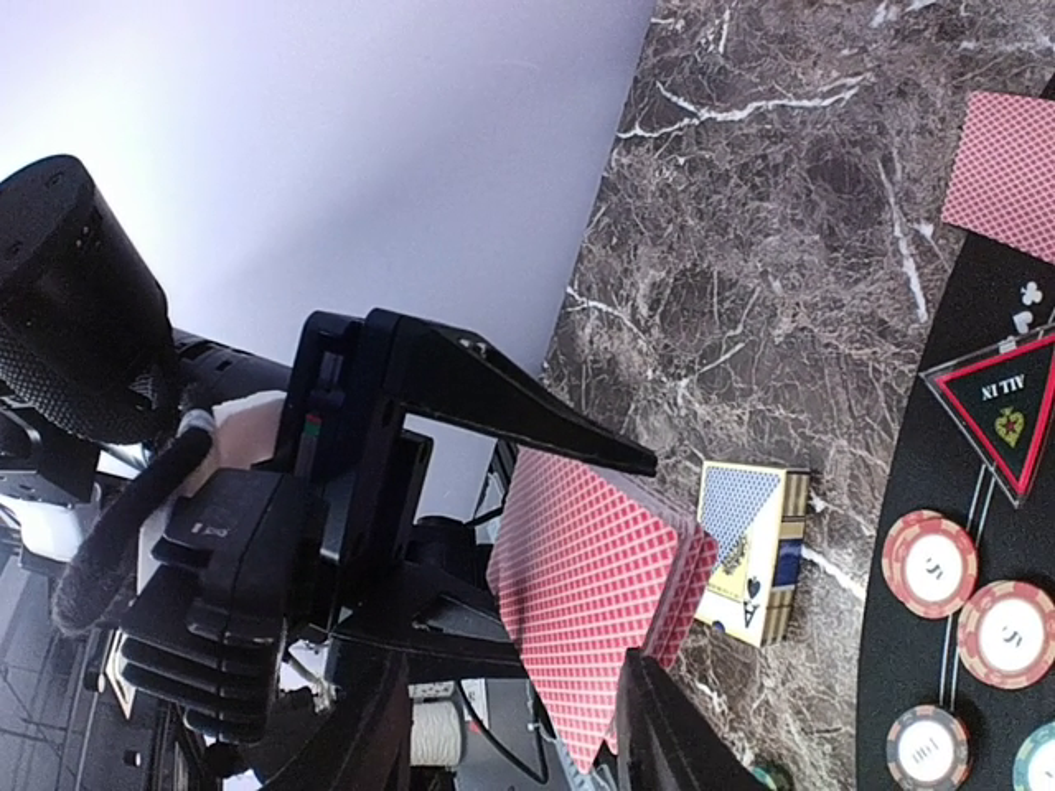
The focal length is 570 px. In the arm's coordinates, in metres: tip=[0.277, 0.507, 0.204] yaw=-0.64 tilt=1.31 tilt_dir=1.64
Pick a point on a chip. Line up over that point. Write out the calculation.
Chip: pixel (928, 552)
Spot straight below the gripper: (961, 599)
Gap right in the image ≈ -0.013 m
Gap up in the image ≈ 0.020 m
Image right, in the arm's axes = (cos(yaw), sin(yaw)) = (cos(-0.64), sin(-0.64)) = (0.802, -0.597)
Image up, in the arm's axes = (-sin(yaw), cos(yaw)) = (0.597, 0.802)
Move = gap right × image right + gap up × image up = -0.013 × (0.802, -0.597) + 0.020 × (0.597, 0.802) = (0.002, 0.024) m
New position = tip + move = (0.277, 0.507) + (0.002, 0.024) = (0.279, 0.531) m
Distance to move = √(0.002² + 0.024²) = 0.024 m
Lined up before the move (within 0.02 m)? 0.024 ≥ 0.02, so no
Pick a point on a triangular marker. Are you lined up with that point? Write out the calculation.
Triangular marker: pixel (998, 391)
Spot straight below the gripper: (961, 599)
Gap right in the image ≈ 0.031 m
Gap up in the image ≈ 0.073 m
Image right, in the arm's axes = (cos(yaw), sin(yaw)) = (cos(-0.64), sin(-0.64)) = (0.802, -0.597)
Image up, in the arm's axes = (-sin(yaw), cos(yaw)) = (0.597, 0.802)
Move = gap right × image right + gap up × image up = 0.031 × (0.802, -0.597) + 0.073 × (0.597, 0.802) = (0.068, 0.040) m
New position = tip + move = (0.277, 0.507) + (0.068, 0.040) = (0.345, 0.547) m
Distance to move = √(0.068² + 0.040²) = 0.079 m
Lined up (within 0.02 m)? 0.079 ≥ 0.02, so no
